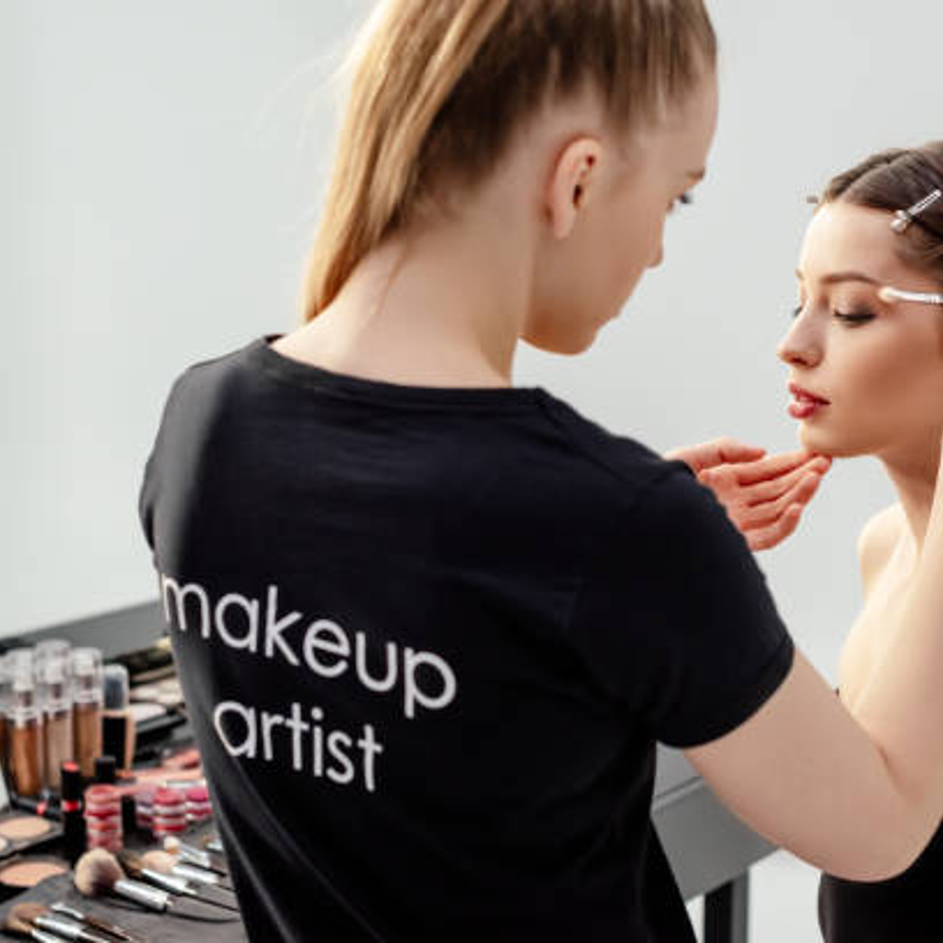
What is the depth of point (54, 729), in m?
1.564
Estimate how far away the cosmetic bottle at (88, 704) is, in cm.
159.6
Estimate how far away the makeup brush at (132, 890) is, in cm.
126.6
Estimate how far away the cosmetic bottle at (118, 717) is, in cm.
157.1
